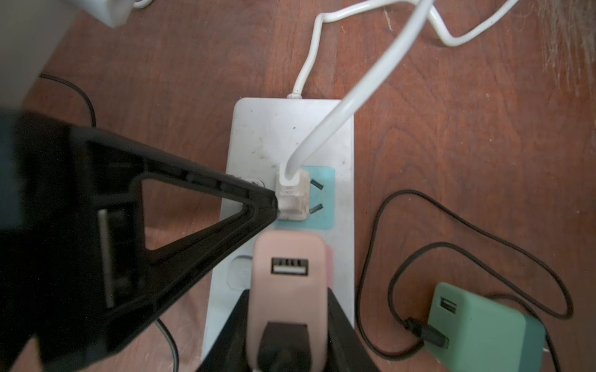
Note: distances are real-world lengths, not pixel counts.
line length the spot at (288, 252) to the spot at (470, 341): 118mm
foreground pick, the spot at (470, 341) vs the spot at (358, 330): the spot at (470, 341)
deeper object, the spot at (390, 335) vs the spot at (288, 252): the spot at (390, 335)
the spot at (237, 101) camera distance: 167mm
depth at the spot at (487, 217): 150mm
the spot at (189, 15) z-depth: 185mm
